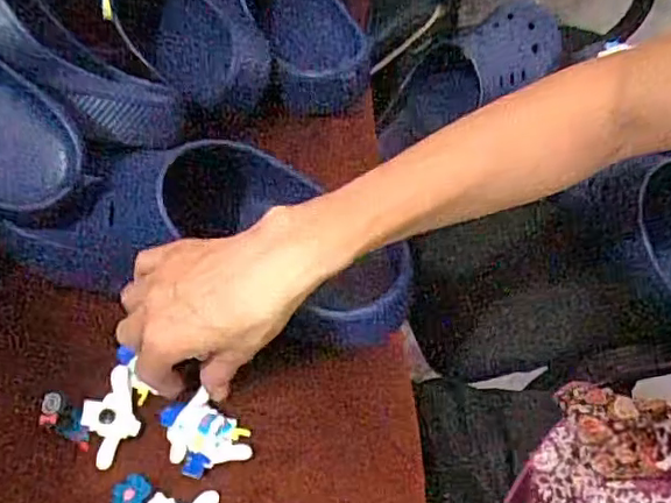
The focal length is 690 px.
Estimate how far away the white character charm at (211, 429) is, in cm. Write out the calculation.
Edge pixels: (203, 386), (246, 461)
Real size ≈ 5.3 cm
Size in the image = √((246 - 203)² + (461 - 386)²) = 86 px
Distance = focal length · real size / size in the image = 690 · 5.3 / 86 = 42.5 cm
